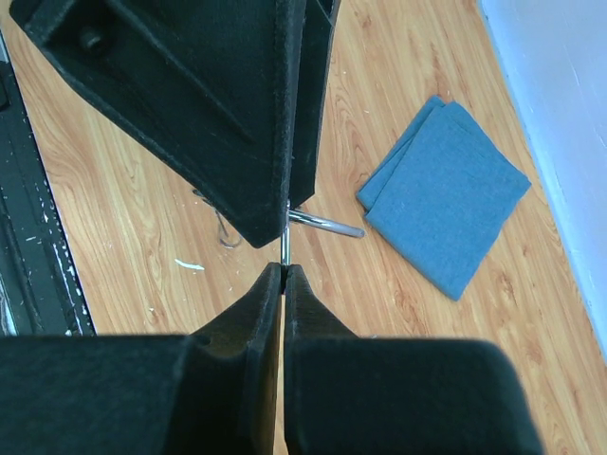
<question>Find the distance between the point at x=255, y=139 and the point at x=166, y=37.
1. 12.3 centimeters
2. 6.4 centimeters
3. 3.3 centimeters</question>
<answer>3</answer>
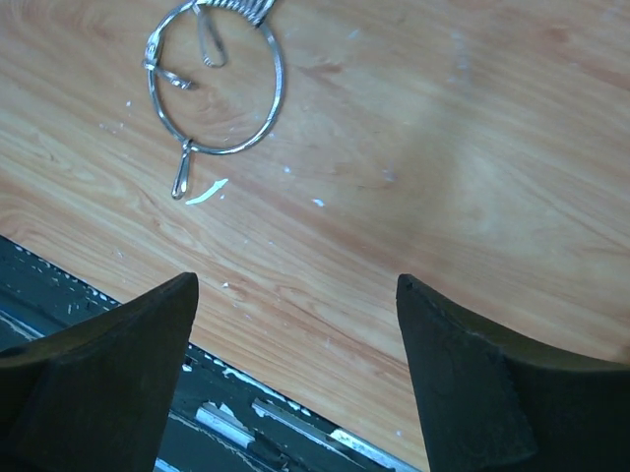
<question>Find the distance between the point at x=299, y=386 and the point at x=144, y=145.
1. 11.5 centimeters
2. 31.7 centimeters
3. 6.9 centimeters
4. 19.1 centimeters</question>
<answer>4</answer>
